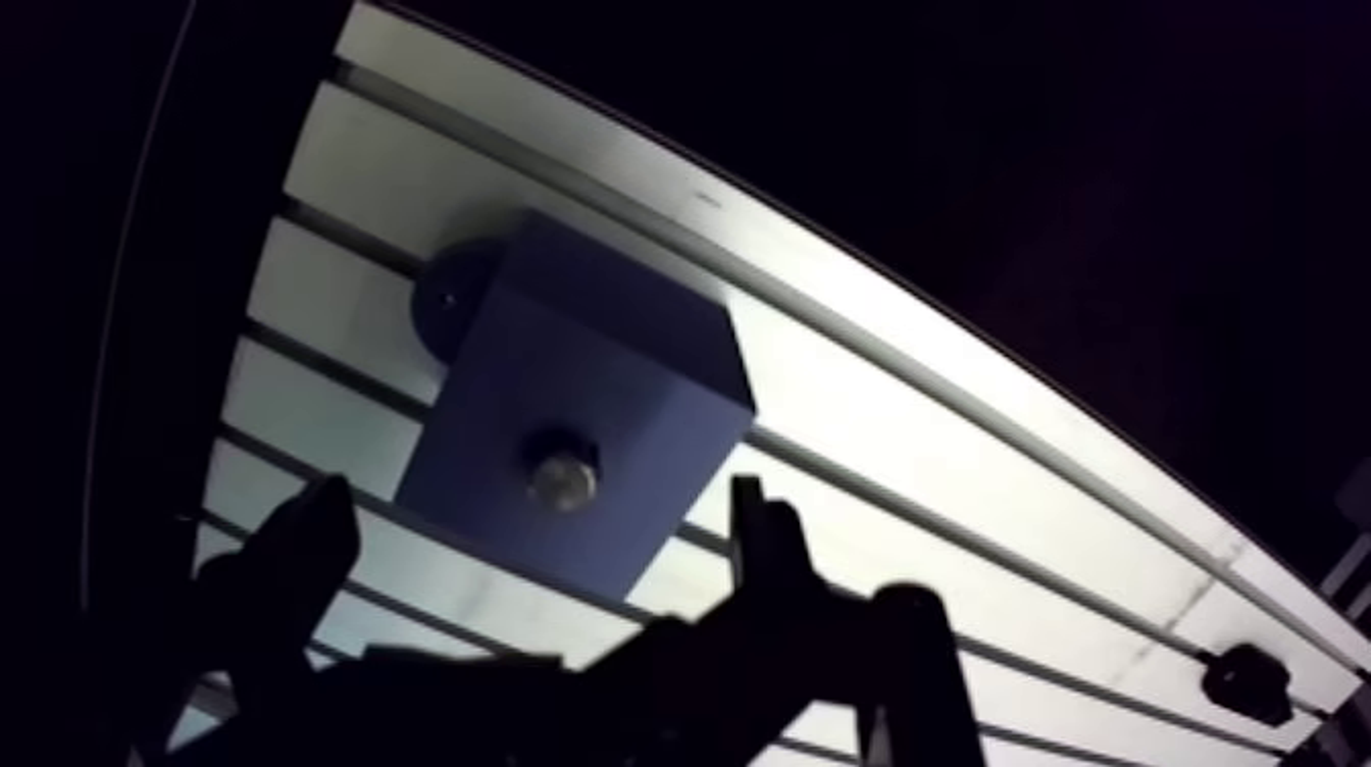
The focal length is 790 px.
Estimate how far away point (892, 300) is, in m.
0.262
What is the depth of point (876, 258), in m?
0.257
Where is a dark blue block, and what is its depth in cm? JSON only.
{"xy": [596, 358], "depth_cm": 19.1}
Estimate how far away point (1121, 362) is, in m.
0.281
